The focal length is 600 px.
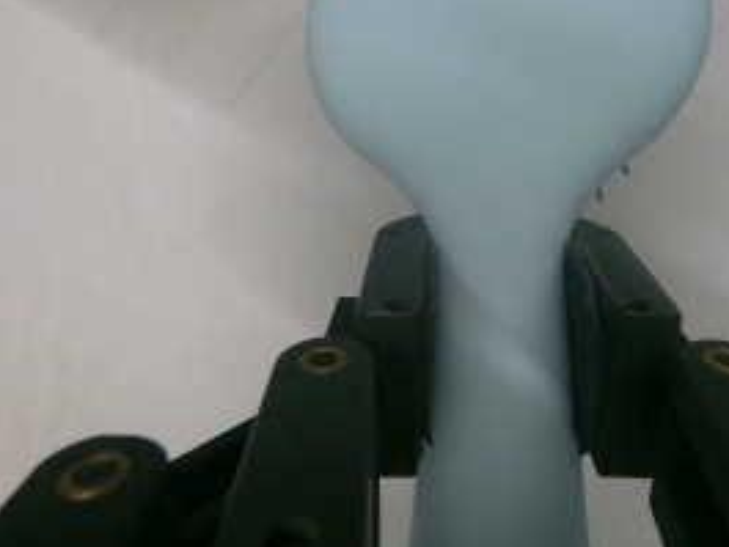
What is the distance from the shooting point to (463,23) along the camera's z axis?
89mm

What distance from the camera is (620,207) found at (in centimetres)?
15.8

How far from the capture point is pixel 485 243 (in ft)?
0.31

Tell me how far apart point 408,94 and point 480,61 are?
12mm

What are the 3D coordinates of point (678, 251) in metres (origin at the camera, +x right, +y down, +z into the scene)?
(0.084, -0.006, 0.151)

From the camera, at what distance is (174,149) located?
19.3 centimetres

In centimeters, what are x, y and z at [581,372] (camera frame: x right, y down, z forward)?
(3.2, 1.4, 8.4)

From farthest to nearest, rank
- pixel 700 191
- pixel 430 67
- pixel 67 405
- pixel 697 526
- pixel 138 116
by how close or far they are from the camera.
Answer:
pixel 138 116, pixel 67 405, pixel 700 191, pixel 430 67, pixel 697 526

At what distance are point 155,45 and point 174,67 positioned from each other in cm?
1.2

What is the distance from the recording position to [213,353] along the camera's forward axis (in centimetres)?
17.3

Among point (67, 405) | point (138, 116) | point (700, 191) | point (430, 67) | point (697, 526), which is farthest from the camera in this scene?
point (138, 116)

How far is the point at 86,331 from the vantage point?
0.601ft

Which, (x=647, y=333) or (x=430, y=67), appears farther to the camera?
(x=430, y=67)

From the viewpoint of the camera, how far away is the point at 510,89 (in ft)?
0.30

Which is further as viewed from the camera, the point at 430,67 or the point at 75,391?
the point at 75,391

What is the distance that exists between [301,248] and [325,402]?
111mm

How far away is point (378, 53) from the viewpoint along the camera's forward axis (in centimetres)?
9.2

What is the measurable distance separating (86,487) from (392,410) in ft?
0.11

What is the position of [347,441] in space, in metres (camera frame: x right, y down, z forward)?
(-0.001, 0.017, 0.061)

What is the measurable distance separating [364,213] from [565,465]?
10.3 centimetres

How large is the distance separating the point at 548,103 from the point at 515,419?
4.9 cm

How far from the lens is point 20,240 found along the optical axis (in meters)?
0.20
